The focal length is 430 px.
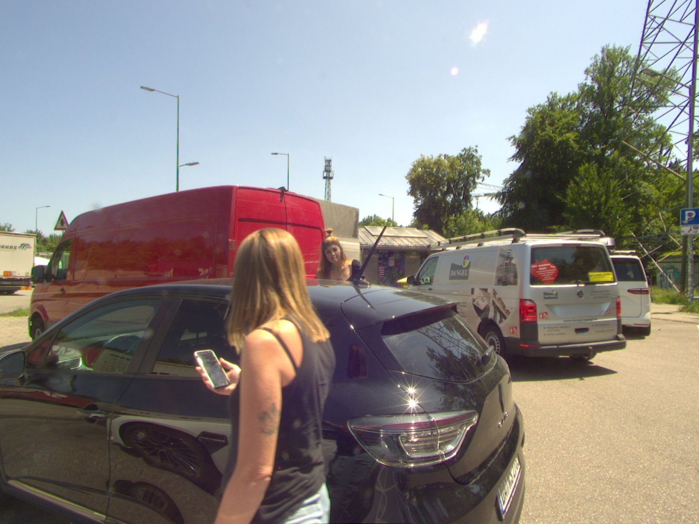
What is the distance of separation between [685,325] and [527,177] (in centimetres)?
4028

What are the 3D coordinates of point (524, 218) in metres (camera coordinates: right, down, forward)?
(20.53, -4.92, 49.80)

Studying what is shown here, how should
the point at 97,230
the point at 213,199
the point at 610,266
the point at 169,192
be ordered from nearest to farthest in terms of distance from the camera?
the point at 213,199 < the point at 169,192 < the point at 610,266 < the point at 97,230

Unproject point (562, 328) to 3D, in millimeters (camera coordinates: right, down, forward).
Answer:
(2986, 898, 5911)

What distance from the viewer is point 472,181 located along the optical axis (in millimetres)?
62776

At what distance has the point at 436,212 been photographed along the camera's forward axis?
2514 inches

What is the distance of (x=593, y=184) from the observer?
31148mm

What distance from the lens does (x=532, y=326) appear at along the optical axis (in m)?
5.90

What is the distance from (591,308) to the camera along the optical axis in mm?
6125

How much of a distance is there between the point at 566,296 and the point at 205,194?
5029mm

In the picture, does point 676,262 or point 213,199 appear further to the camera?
point 676,262

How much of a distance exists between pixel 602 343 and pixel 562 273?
3.75 feet

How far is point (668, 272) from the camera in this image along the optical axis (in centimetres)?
3677

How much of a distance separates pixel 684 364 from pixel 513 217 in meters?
48.1

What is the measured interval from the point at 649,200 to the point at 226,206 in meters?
55.1

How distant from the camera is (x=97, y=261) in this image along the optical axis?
6845 millimetres

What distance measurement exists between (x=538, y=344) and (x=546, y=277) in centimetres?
91

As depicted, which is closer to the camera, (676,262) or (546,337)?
(546,337)

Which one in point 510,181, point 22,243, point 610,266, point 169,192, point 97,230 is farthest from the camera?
point 510,181

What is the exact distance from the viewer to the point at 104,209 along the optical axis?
22.8 ft

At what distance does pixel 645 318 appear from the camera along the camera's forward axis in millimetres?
9369

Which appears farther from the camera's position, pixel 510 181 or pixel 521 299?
pixel 510 181

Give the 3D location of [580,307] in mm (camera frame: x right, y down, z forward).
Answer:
(3325, 623, 6067)
